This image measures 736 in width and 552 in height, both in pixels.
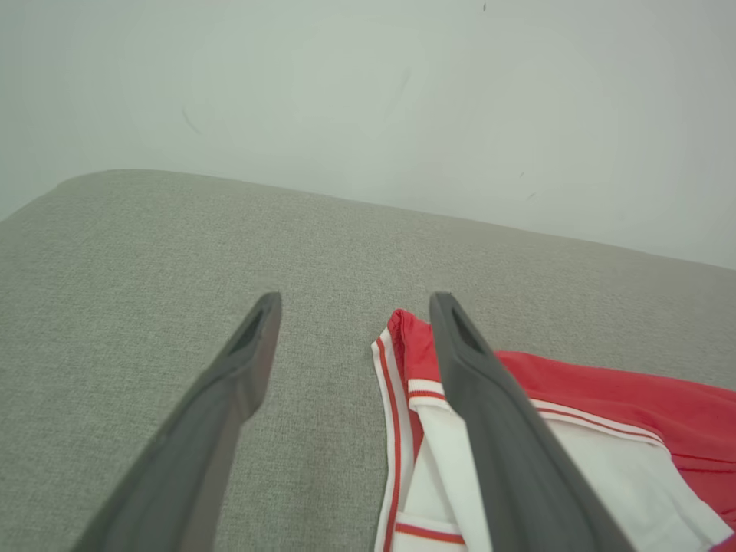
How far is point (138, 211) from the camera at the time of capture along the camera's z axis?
13.29 inches

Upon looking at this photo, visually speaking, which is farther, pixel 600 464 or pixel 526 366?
pixel 526 366

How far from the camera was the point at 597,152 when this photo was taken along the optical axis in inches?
23.96

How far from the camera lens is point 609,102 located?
56.4 cm

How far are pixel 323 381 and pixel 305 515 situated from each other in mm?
71

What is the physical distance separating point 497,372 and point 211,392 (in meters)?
0.057

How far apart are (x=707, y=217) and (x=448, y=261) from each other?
0.637 meters

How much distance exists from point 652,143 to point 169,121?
765mm

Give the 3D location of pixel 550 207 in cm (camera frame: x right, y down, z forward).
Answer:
(31.8, -12.0, 66.0)

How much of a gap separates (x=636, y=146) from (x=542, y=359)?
1.764ft

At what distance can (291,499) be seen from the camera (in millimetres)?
177

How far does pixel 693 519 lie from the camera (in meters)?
0.171

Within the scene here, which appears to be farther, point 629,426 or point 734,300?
point 734,300

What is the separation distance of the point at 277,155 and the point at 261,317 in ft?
1.774

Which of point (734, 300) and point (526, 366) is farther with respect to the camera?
point (734, 300)

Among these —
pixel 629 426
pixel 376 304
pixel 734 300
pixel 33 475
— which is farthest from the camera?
pixel 734 300

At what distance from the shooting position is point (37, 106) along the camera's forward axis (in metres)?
0.519

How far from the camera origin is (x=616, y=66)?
0.536 metres

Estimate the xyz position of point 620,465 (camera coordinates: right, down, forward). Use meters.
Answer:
(0.128, 0.097, 0.193)

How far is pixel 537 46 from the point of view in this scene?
1.693ft

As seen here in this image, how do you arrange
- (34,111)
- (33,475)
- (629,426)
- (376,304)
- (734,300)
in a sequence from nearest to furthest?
(33,475)
(629,426)
(376,304)
(734,300)
(34,111)

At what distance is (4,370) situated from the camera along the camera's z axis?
193 millimetres

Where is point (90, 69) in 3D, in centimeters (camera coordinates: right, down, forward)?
(-40.0, -29.9, 49.8)
